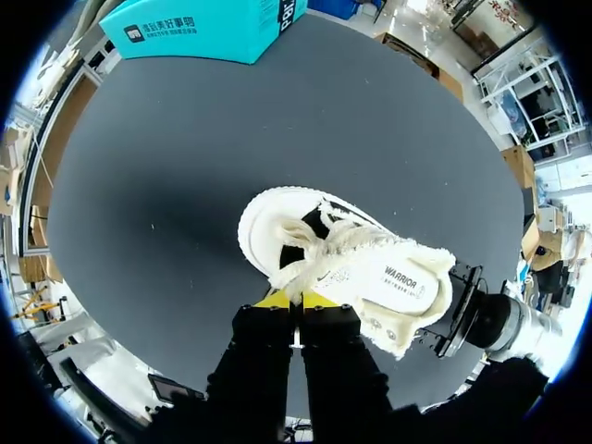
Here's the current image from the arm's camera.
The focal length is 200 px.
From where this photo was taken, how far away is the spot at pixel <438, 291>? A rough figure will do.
Approx. 0.19 m.

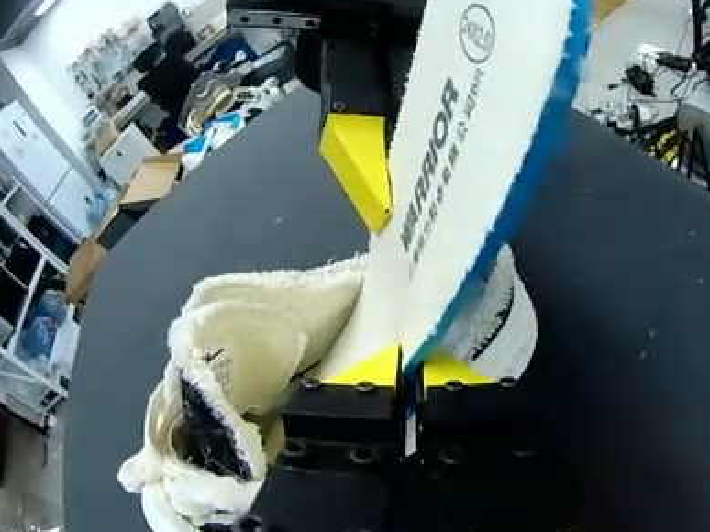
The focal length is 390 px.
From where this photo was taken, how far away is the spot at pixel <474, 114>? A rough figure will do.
Approx. 0.07 m.

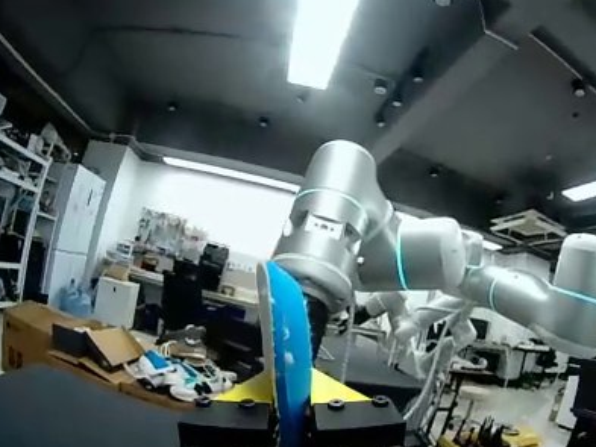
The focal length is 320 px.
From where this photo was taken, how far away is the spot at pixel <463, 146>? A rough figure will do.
Approx. 3.87 m.

